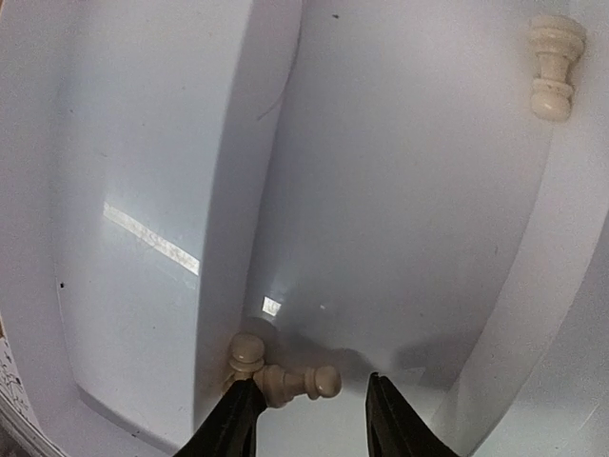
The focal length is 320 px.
[request] Say the depth of pixel x=325, y=111.
A) 4.5 centimeters
B) 29.1 centimeters
C) 15.6 centimeters
D) 8.3 centimeters
[reply] D
[request] please estimate depth for pixel x=498, y=127
A) 12.7 centimeters
B) 7.4 centimeters
[reply] B
[request] I want to know how far pixel x=498, y=127 is from pixel x=239, y=420.
A) 22.5 centimeters
B) 10.5 centimeters
[reply] B
[request] Find the distance between pixel x=239, y=420 and the camera.
A) 5.0 centimeters
B) 11.3 centimeters
C) 7.6 centimeters
[reply] C
